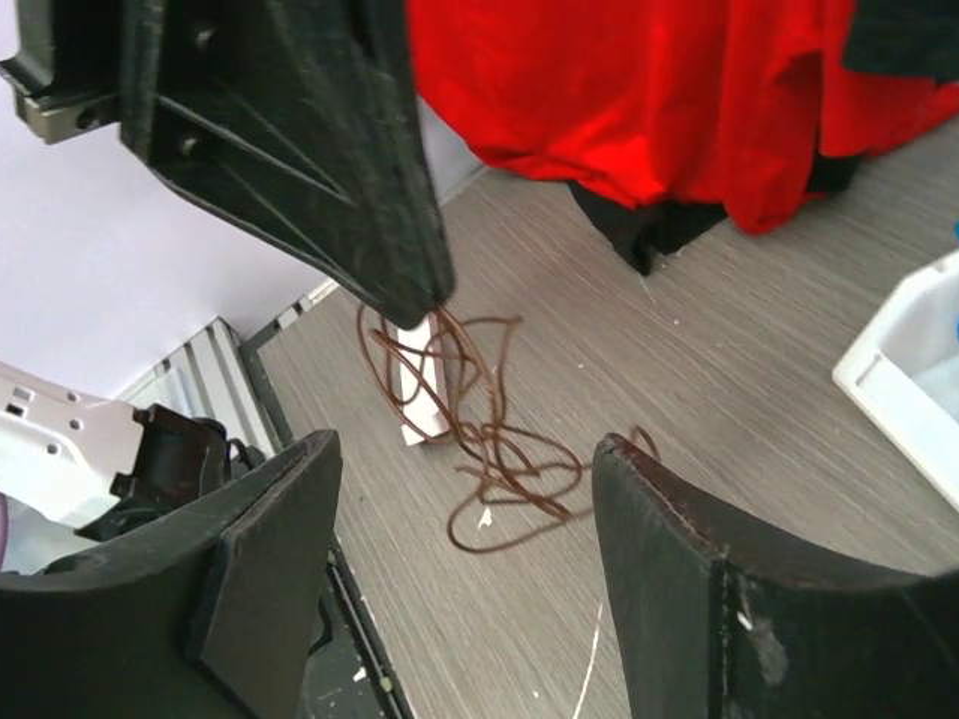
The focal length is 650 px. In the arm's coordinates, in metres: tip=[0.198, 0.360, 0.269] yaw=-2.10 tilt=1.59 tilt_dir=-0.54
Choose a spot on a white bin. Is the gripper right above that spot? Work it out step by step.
White bin: at (913, 393)
Where the gripper would land: (667, 704)
Gap right in the picture ≈ 0.153 m
Gap up in the picture ≈ 0.113 m
Picture right, in the arm's axes = (cos(yaw), sin(yaw)) = (cos(-2.10), sin(-2.10)) = (-0.505, -0.863)
Picture up, in the arm's axes = (-sin(yaw), cos(yaw)) = (0.863, -0.505)
Move = gap right × picture right + gap up × picture up = 0.153 × (-0.505, -0.863) + 0.113 × (0.863, -0.505) = (0.020, -0.189) m
Target = tip + move = (0.198, 0.360) + (0.020, -0.189) = (0.218, 0.171) m
Distance to move = √(0.020² + (-0.189)²) = 0.190 m
Lined up (within 0.02 m)? 0.190 ≥ 0.02, so no
